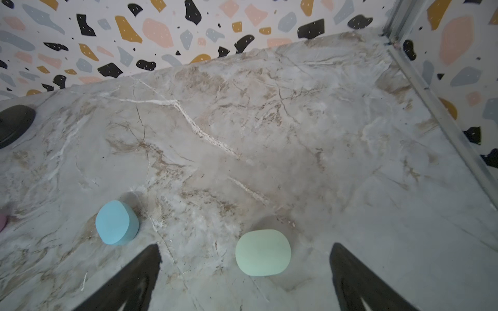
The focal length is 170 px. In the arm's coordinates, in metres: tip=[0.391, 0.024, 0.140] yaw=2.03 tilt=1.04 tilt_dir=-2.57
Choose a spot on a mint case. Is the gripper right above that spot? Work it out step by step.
Mint case: at (263, 252)
Where the gripper would land: (264, 262)
Error right in the image ≈ 0.000 m
Error up in the image ≈ 0.008 m
Image right, in the arm's axes = (cos(yaw), sin(yaw)) = (cos(2.03), sin(2.03)) = (-0.443, 0.896)
Image up, in the arm's axes = (-sin(yaw), cos(yaw)) = (-0.896, -0.443)
Move = error right · image right + error up · image up = 0.000 · (-0.443, 0.896) + 0.008 · (-0.896, -0.443) = (-0.007, -0.004) m
Goal = tip + move = (0.391, 0.024) + (-0.007, -0.004) = (0.384, 0.020) m
Distance to move = √((-0.007)² + (-0.004)²) = 0.008 m
Lined up (within 0.02 m)? 0.008 < 0.02, so yes
